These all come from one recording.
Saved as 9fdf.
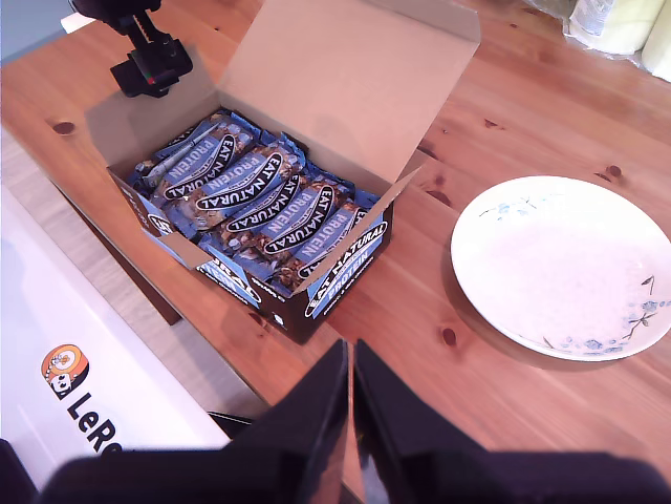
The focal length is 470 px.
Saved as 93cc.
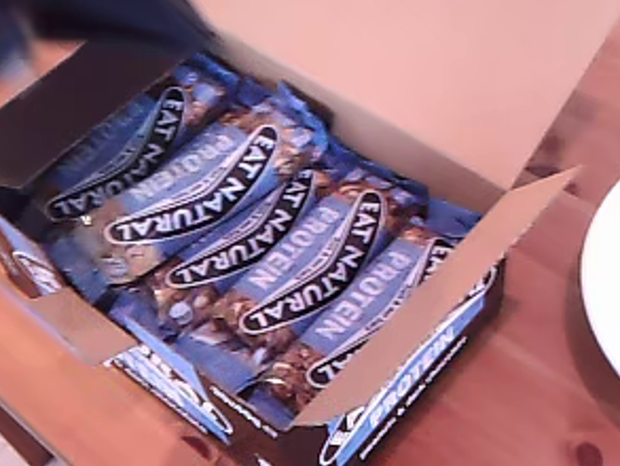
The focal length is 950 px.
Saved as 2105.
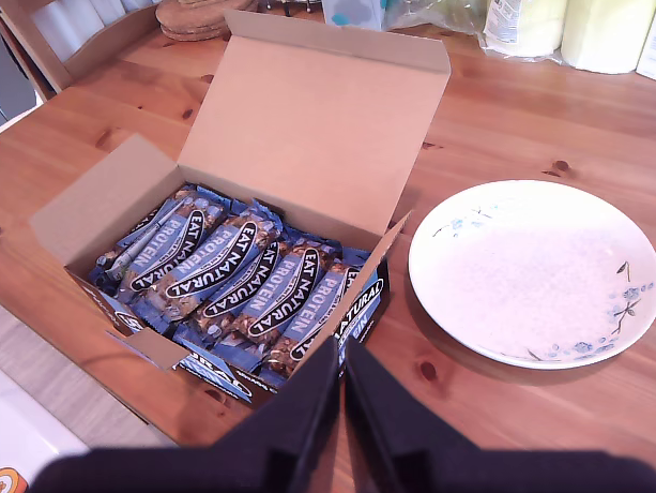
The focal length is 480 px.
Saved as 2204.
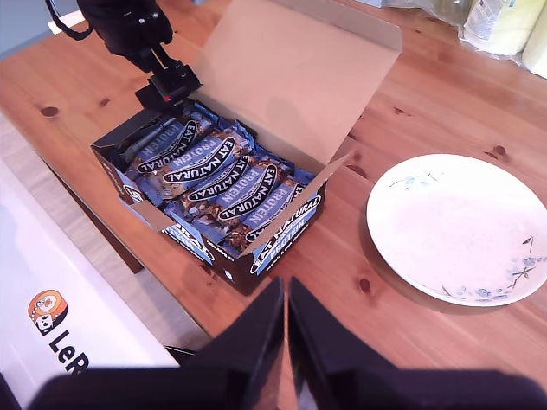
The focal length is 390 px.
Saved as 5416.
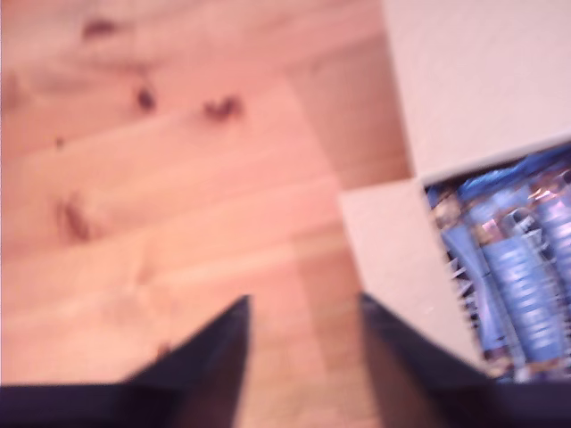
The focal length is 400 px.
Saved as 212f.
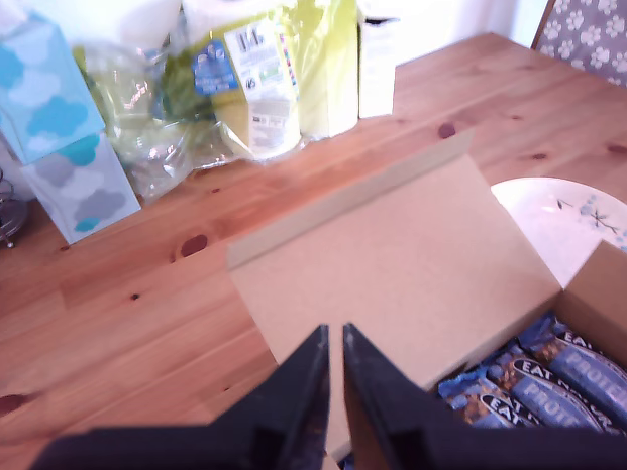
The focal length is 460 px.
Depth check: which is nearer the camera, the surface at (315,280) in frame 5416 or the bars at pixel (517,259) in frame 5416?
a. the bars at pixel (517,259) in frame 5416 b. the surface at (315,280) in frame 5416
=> a.
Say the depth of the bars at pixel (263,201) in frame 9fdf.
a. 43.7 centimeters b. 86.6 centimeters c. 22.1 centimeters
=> a.
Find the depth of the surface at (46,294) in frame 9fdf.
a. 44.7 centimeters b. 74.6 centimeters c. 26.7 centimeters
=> a.
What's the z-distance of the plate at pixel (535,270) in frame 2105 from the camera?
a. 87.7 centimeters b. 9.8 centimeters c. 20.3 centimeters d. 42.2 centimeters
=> d.
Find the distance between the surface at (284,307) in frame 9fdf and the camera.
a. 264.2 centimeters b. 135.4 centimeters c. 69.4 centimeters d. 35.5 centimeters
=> d.
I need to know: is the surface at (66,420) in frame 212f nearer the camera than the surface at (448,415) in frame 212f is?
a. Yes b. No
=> b.
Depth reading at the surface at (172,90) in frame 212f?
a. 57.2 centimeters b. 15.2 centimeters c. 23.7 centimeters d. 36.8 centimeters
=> a.
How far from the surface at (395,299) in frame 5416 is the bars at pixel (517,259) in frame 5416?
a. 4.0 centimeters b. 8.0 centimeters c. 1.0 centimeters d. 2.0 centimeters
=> b.
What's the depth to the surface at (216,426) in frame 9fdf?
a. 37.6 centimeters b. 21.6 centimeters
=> a.
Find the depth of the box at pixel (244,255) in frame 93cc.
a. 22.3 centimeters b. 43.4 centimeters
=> b.
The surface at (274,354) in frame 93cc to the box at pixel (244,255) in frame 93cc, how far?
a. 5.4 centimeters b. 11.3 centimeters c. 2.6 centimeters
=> a.
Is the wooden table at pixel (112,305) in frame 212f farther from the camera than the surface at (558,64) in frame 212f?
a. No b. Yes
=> a.
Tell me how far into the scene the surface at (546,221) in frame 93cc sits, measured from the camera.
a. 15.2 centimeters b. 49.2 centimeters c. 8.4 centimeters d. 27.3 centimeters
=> b.
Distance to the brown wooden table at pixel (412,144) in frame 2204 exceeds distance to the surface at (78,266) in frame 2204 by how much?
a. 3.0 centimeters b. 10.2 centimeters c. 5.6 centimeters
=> b.
